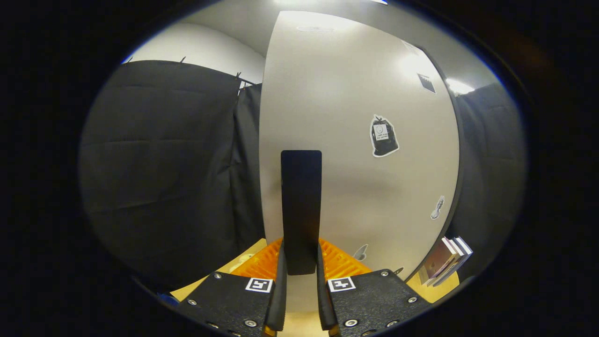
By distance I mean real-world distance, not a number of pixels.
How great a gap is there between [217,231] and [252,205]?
1.085 feet

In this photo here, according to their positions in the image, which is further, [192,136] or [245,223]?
[245,223]

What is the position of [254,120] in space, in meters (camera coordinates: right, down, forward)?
(-0.356, -0.448, 1.016)

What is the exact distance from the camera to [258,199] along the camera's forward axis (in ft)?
3.122

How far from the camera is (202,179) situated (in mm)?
805

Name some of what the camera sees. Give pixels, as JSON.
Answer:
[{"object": "tall black bar handle", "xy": [301, 206]}, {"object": "pale grey cabinet door", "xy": [355, 140]}]

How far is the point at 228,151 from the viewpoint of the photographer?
0.969m

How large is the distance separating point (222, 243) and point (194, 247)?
0.216m

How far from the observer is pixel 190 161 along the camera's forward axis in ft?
2.418

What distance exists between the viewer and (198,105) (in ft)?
2.444

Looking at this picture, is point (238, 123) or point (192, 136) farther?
point (238, 123)

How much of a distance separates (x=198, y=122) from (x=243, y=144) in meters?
0.371

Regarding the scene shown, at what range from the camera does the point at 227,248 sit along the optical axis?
87.1cm

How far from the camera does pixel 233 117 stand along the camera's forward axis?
40.20 inches

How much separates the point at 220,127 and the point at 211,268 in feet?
3.824

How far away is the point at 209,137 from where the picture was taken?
0.852 metres

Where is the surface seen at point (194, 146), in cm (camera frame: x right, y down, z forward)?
(-66.9, -20.0, 75.8)
